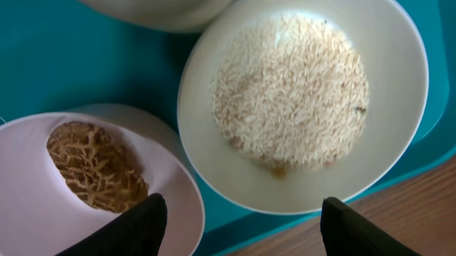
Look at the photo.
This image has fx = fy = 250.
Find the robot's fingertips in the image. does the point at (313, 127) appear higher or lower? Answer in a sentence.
The point at (313, 127) is higher in the image.
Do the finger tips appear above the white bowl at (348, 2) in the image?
No.
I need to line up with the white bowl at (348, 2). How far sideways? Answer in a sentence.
The side offset from the fingertips to the white bowl at (348, 2) works out to 4.7cm to the right.
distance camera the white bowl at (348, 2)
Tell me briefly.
The white bowl at (348, 2) is at a depth of 10.9cm.
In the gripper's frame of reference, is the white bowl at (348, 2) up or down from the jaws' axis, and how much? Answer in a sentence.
Viewed through the wrist-mounted camera, the white bowl at (348, 2) is displaced vertically from the gripper's boresight by 7.0cm up.
